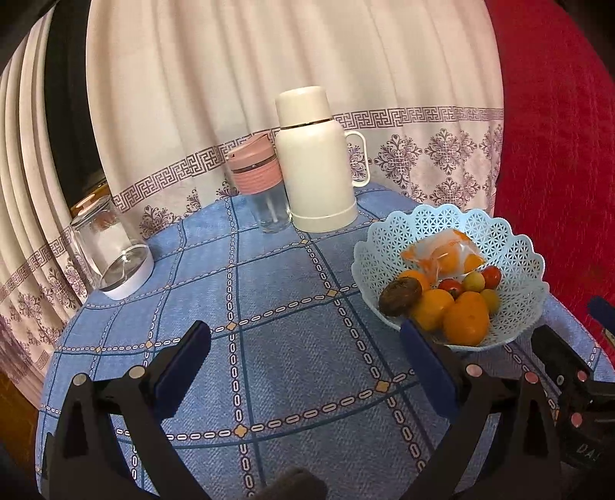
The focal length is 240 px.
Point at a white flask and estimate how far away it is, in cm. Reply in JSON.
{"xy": [319, 162], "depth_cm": 34.9}
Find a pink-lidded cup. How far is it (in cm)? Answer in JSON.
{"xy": [261, 185], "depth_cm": 37.5}
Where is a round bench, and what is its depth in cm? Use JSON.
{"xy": [269, 346], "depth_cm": 22.6}
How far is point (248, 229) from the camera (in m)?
0.473
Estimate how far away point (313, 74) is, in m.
0.454
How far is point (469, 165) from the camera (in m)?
0.659
